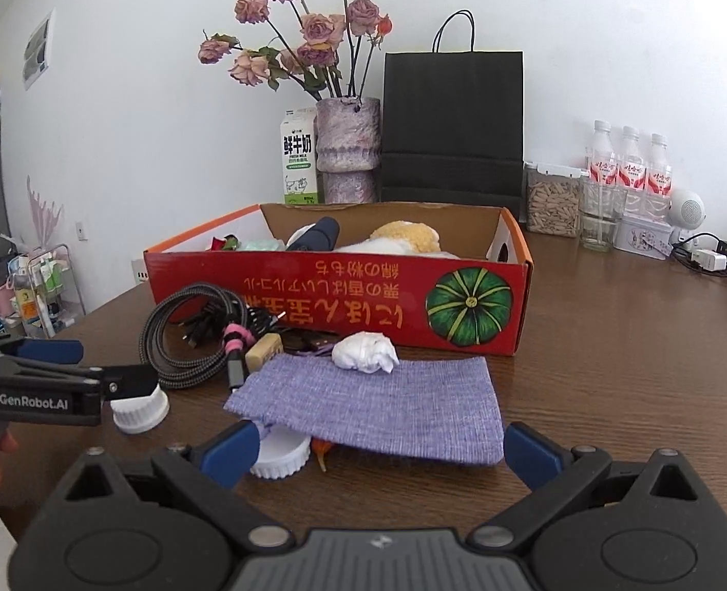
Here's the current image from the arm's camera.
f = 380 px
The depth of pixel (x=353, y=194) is 73.0 centimetres.
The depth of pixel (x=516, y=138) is 56.3 centimetres.
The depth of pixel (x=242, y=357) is 24.3 centimetres.
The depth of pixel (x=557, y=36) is 54.5 centimetres.
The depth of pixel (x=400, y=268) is 25.2 centimetres.
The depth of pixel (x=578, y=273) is 42.9 centimetres.
